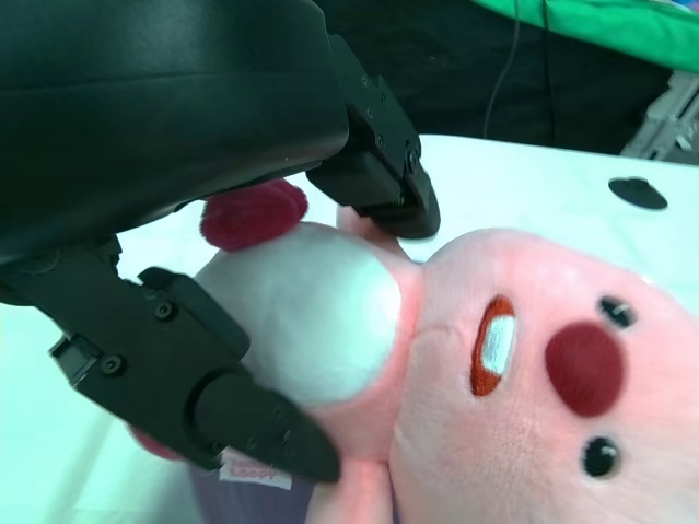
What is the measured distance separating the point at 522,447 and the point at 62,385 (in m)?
0.215

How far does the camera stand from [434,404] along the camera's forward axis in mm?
130

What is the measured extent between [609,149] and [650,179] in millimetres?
333

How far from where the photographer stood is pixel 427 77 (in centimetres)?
68.4

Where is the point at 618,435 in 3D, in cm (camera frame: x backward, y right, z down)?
(-10.2, 6.4, 4.2)

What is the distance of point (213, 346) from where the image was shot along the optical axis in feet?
0.334

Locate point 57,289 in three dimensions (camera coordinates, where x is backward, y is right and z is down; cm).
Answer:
(-7.9, -5.3, 0.5)

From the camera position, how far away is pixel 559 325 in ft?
0.395

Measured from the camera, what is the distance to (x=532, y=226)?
37.5cm

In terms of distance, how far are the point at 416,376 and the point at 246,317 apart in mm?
57

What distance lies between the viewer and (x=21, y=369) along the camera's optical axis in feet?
0.718

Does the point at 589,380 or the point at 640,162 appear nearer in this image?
the point at 589,380

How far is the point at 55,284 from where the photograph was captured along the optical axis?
0.257ft

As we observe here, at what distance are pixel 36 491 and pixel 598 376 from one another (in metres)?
0.218

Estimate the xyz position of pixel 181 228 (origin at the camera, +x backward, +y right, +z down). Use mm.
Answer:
(-317, -123, -25)

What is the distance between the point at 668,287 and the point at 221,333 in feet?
1.209

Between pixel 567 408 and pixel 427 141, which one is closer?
pixel 567 408

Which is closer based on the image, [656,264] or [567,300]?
[567,300]

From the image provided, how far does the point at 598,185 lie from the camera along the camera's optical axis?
448 mm

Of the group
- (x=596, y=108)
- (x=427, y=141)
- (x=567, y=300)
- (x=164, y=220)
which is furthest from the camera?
(x=596, y=108)

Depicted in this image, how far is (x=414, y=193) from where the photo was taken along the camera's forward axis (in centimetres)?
16.0

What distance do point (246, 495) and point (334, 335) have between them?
4.09 inches

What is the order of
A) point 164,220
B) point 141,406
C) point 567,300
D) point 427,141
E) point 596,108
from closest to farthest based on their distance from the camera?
point 141,406 < point 567,300 < point 164,220 < point 427,141 < point 596,108
